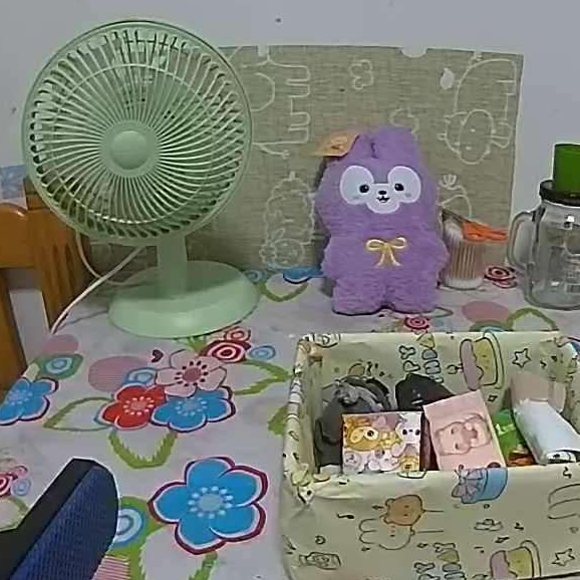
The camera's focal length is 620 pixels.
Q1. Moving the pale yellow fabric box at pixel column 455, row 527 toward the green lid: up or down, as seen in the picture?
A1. up

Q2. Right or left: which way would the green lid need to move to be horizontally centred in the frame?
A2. left

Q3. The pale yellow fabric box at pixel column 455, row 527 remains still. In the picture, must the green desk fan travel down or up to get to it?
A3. down

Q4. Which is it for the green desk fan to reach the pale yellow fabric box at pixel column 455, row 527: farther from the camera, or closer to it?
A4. closer

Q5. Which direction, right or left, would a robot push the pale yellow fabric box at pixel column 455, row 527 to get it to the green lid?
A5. right

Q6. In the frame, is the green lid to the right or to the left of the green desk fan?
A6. right

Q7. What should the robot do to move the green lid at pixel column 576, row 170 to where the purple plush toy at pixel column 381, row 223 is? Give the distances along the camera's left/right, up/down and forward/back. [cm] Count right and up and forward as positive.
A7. (-21.4, -6.0, +2.4)

